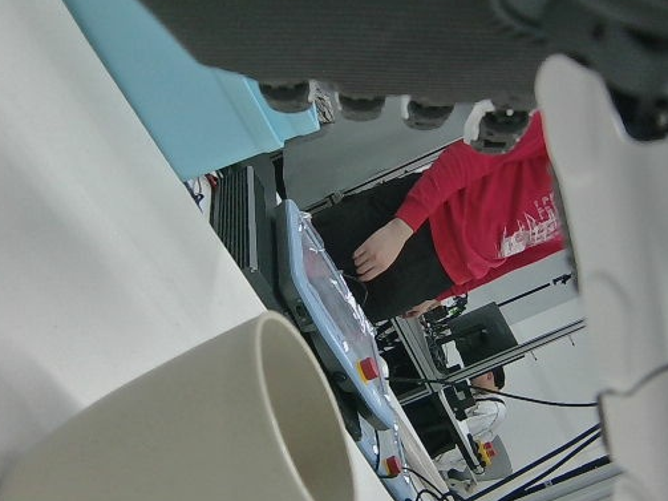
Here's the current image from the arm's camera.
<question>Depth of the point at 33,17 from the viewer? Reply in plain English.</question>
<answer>The point at 33,17 is at a depth of 39.0 cm.</answer>
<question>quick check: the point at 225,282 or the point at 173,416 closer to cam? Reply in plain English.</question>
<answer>For the point at 225,282 versus the point at 173,416, closer to the camera is the point at 173,416.</answer>
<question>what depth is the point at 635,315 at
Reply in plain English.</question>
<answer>Looking through the camera, the point at 635,315 is about 7.7 cm away.</answer>
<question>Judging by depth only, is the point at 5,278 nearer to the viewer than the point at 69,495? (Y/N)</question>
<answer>N</answer>
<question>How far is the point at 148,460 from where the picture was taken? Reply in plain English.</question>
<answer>The z-distance from the camera to the point at 148,460 is 18.6 cm.</answer>
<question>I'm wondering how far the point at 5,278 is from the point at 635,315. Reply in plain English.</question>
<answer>The Euclidean distance from the point at 635,315 to the point at 5,278 measures 25.8 cm.</answer>
